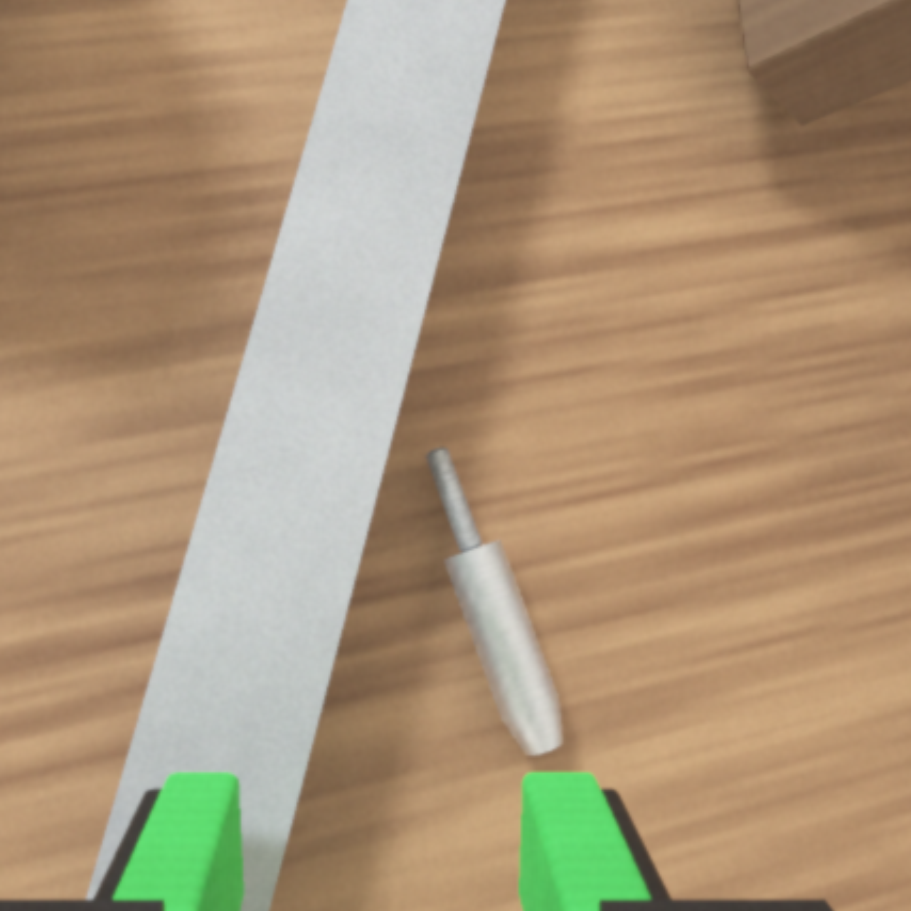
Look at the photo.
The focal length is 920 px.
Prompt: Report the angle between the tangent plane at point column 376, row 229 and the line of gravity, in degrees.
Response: 90 deg.

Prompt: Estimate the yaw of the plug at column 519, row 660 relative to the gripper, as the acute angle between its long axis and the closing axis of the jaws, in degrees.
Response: 70 deg.

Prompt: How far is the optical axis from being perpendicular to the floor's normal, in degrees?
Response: 71 deg.

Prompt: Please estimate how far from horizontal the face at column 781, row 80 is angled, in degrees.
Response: 90 deg.

